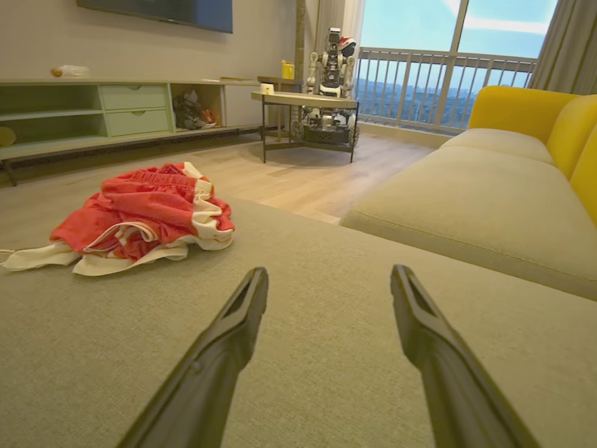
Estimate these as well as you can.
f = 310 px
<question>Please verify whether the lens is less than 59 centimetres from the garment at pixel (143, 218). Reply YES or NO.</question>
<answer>YES</answer>
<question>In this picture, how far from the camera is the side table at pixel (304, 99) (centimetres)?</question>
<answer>Approximately 202.5 centimetres</answer>
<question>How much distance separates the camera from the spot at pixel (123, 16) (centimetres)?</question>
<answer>Approximately 213.6 centimetres</answer>
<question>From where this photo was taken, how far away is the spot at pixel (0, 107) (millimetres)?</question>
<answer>Approximately 1681 millimetres</answer>
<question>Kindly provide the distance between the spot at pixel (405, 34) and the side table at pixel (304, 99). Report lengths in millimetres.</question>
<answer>Approximately 2298 millimetres</answer>
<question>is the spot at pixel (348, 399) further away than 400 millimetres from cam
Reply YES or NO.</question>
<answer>NO</answer>
